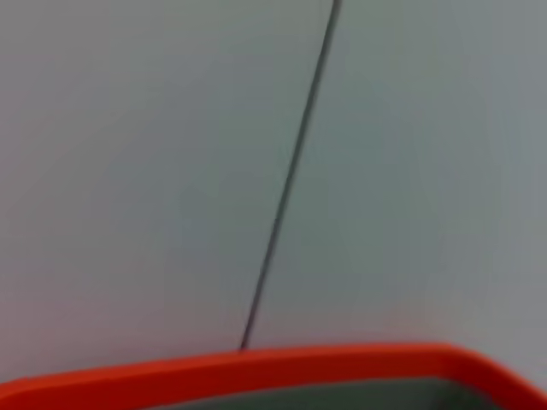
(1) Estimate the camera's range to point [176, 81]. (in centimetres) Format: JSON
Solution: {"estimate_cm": 27.4}
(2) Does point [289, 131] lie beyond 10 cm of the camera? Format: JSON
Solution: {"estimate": true}
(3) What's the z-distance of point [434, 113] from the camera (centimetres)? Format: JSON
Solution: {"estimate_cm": 33.9}
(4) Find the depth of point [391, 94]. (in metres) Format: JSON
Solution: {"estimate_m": 0.323}
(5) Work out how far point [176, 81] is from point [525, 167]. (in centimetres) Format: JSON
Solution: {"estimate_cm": 26.3}
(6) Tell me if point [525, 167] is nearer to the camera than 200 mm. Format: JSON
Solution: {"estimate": false}
